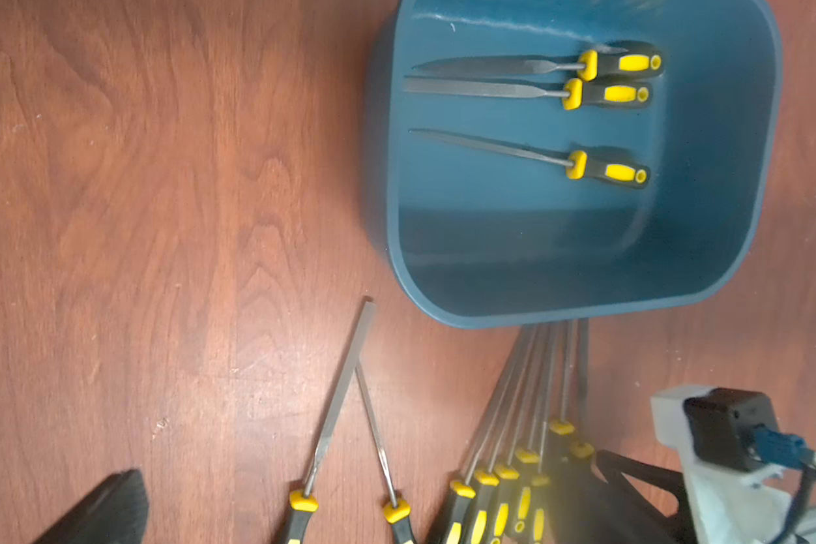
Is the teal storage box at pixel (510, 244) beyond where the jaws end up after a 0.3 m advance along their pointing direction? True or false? False.
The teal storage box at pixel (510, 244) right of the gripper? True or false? True.
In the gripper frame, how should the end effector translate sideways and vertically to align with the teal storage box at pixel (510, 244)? Right: 0.104 m, then down: 0.046 m.
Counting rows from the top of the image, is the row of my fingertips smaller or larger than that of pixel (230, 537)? Smaller.
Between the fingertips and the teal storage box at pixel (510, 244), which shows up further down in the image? The fingertips.
